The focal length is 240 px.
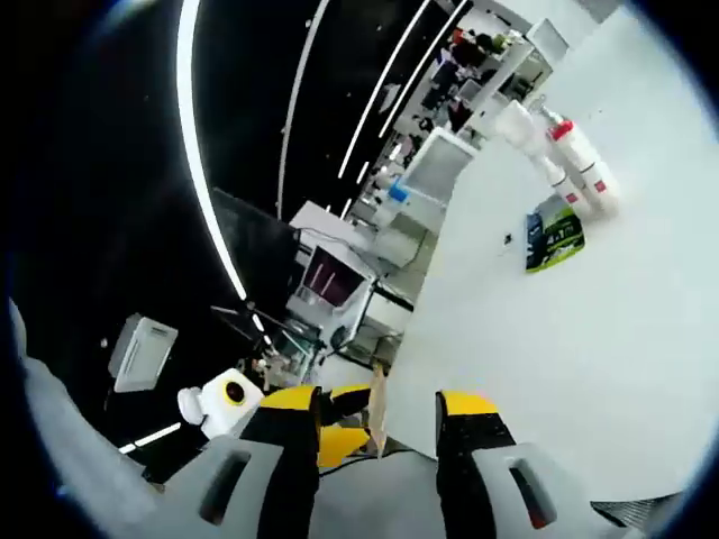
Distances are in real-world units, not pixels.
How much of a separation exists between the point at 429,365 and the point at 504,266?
24.2cm

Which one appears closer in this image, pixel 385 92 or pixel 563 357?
pixel 563 357

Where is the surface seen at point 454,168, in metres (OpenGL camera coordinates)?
(0.435, 0.613, -1.147)

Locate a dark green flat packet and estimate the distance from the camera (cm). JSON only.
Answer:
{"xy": [556, 239], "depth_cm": 27.2}

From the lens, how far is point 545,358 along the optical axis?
0.212m

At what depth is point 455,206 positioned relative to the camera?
2.824ft

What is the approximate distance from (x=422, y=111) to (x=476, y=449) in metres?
5.860

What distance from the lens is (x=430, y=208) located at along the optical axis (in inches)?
114.12

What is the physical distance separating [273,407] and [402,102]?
5.903 metres

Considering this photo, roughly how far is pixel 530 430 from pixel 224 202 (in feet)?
2.996

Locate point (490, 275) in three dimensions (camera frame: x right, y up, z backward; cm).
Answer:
(22.1, 1.0, -41.8)

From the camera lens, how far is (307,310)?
5.728m

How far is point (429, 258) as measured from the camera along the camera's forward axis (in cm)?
319.6

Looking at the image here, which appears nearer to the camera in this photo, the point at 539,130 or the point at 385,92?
the point at 539,130

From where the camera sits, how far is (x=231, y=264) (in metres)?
2.893

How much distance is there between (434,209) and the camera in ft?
9.496

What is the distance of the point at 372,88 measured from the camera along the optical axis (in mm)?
3569

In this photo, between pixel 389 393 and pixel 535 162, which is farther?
pixel 389 393
